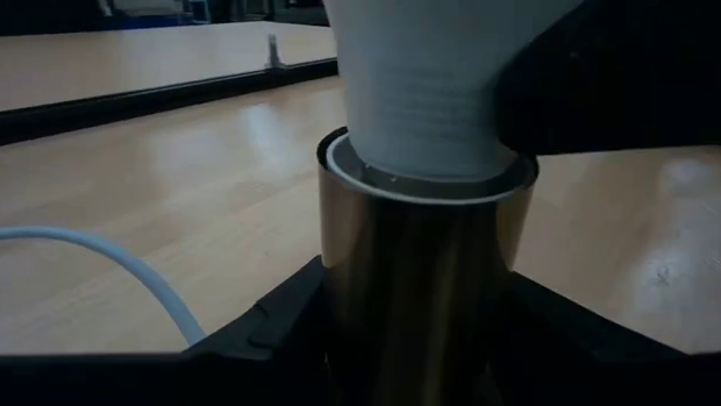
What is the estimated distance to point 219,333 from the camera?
64 millimetres

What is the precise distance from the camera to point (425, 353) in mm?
71

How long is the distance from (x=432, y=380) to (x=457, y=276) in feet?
0.085

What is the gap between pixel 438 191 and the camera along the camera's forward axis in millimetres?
61

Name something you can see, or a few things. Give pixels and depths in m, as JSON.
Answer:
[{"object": "dark shiny socket cylinder", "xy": [423, 276], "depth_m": 0.063}]

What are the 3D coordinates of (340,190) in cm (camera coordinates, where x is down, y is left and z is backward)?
(-0.2, 0.3, -6.2)

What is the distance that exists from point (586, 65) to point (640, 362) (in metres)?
0.041

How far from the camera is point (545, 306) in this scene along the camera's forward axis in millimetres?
73

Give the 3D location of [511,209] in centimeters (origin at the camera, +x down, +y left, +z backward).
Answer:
(0.1, -2.5, -6.1)

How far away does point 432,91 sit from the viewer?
53 millimetres

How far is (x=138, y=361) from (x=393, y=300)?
4.1 cm

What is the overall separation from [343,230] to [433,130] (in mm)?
23

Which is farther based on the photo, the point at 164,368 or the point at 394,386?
the point at 394,386

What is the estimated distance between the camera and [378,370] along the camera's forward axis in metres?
0.075

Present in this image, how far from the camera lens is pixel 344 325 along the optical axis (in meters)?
0.075

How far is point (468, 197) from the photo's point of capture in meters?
0.062

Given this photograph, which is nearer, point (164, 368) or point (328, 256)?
point (164, 368)

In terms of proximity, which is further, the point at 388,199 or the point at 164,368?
the point at 388,199
